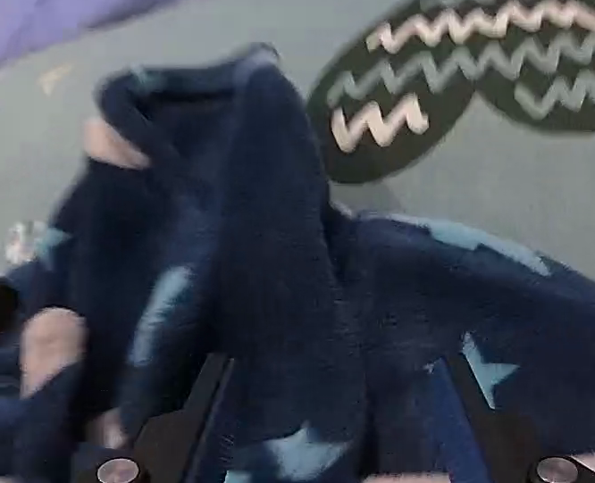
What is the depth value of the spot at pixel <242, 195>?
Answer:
I'd estimate 0.167 m.
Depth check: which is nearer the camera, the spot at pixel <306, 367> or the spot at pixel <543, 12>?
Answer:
The spot at pixel <306, 367> is nearer the lens.
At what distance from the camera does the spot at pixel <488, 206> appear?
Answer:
I'd estimate 0.175 m.
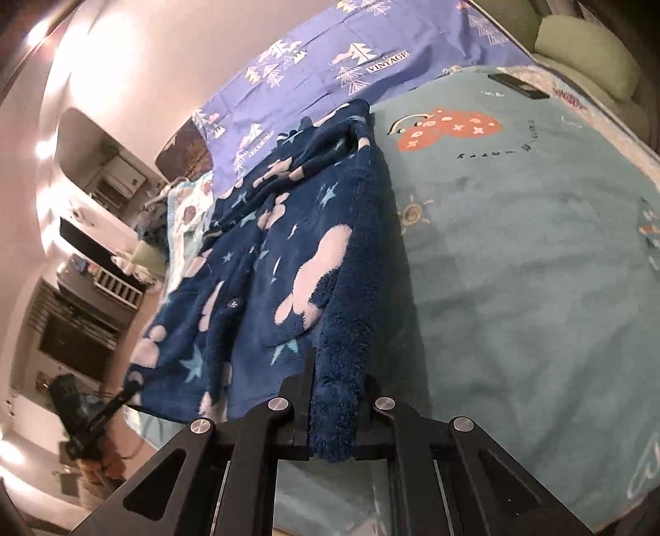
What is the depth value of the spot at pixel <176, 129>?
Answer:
I'd estimate 1.175 m.
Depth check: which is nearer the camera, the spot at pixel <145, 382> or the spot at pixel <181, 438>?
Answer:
The spot at pixel <181, 438> is nearer the lens.
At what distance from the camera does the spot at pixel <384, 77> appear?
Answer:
I'd estimate 0.583 m.
